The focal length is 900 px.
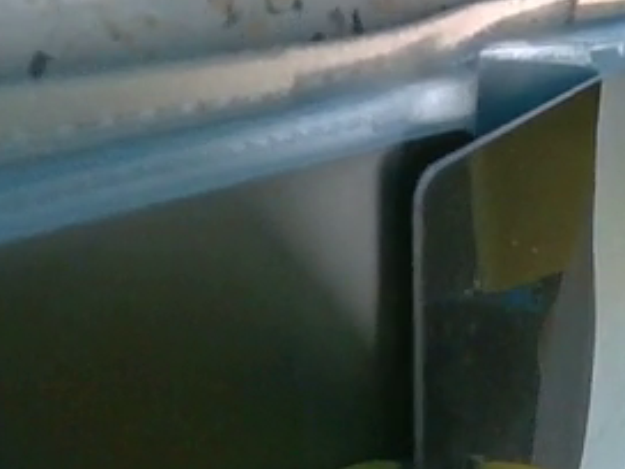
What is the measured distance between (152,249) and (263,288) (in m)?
0.012

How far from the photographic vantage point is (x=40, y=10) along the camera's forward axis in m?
0.067

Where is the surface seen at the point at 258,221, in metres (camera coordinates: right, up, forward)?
(-0.005, 0.001, 0.080)

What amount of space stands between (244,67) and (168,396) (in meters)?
0.029

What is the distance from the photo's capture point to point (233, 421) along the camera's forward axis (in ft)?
0.278

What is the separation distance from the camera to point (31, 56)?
68 mm

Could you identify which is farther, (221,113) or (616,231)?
(616,231)

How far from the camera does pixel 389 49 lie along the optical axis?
0.289 ft

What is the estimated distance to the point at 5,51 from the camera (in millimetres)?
67

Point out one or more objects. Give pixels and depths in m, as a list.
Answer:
- open card holder (86,389): 0.075 m

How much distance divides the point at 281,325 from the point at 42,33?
33 millimetres

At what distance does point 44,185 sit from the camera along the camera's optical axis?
0.230 feet

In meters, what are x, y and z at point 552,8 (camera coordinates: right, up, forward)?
(0.028, 0.026, 0.101)

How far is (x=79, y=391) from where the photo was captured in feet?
0.246

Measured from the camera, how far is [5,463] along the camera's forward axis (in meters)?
0.073

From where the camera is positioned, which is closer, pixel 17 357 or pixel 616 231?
pixel 17 357
